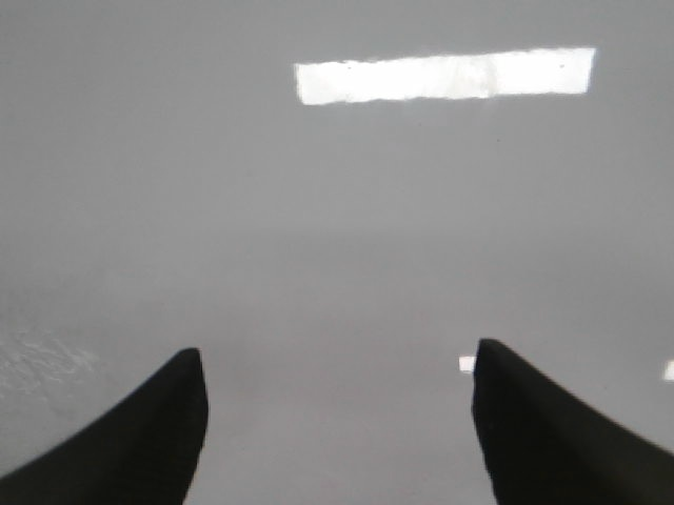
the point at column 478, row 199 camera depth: 0.308 metres
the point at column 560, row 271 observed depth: 0.299 metres
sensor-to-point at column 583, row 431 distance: 0.078 metres
